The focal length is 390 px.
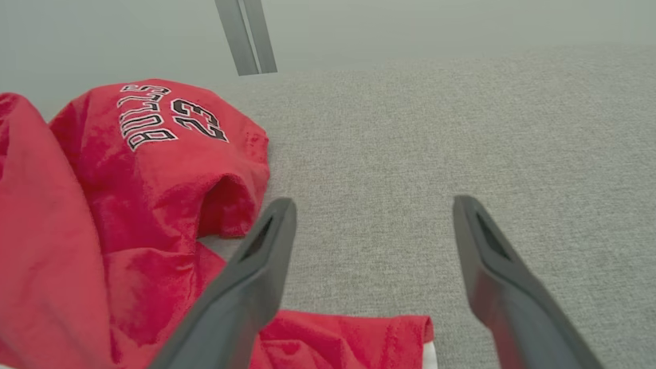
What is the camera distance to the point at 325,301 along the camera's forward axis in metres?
0.193

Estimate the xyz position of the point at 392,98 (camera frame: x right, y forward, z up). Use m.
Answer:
(0.057, 0.342, 0.076)

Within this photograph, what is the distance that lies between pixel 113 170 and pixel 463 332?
0.638 feet

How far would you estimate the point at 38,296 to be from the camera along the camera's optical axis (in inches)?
6.31

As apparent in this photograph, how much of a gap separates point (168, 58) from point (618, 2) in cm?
82.8

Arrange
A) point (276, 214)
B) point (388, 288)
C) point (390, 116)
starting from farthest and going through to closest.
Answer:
1. point (390, 116)
2. point (388, 288)
3. point (276, 214)

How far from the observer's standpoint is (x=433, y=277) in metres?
0.194

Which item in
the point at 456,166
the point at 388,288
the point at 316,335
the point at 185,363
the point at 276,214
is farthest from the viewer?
the point at 456,166

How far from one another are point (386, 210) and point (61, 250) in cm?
15.8

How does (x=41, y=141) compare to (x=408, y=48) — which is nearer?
(x=41, y=141)

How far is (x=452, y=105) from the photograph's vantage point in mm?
318

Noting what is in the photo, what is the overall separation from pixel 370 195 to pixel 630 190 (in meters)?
0.155

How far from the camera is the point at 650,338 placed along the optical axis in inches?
6.12

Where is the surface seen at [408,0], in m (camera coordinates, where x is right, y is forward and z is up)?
(0.140, 0.664, 0.320)

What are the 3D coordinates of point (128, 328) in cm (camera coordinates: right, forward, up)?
(-7.9, 16.1, -5.7)

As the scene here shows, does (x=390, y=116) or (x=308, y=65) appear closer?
(x=390, y=116)

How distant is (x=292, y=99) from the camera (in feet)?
1.210

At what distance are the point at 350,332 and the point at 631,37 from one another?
32.46 inches

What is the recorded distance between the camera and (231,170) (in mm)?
207

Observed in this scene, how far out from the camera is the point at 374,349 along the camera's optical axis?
154mm

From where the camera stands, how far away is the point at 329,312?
0.617 ft

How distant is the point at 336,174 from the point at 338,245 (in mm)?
61

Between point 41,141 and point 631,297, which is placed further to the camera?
point 41,141
